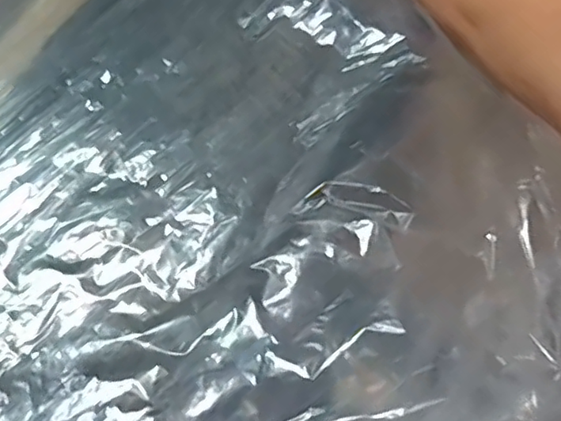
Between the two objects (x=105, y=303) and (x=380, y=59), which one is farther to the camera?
(x=380, y=59)

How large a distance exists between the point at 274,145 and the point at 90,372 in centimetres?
15.9

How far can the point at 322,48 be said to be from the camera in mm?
357

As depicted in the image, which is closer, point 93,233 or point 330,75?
point 93,233

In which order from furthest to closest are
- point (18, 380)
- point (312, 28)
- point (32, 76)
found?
1. point (312, 28)
2. point (32, 76)
3. point (18, 380)

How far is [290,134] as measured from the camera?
0.339 meters

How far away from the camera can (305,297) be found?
0.297 meters

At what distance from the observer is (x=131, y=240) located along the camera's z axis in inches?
12.21

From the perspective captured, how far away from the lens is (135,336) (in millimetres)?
290

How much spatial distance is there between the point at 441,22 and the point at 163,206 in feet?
0.652

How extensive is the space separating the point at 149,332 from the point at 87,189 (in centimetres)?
8.8

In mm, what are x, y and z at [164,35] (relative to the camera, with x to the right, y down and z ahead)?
(-73, -112, 356)

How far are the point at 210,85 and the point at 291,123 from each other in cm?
5.6

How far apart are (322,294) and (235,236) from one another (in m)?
0.058

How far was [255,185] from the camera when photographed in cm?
32.7

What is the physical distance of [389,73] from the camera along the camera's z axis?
13.52 inches

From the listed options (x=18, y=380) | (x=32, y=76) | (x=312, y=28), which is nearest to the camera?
(x=18, y=380)

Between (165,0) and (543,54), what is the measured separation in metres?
0.219

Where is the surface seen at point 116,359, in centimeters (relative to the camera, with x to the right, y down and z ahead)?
(-8.3, 7.6, 28.8)

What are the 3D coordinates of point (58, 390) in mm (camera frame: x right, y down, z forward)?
(-112, 91, 282)

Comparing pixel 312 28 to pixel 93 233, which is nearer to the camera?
pixel 93 233

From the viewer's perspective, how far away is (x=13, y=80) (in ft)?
1.065

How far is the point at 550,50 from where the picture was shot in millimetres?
318
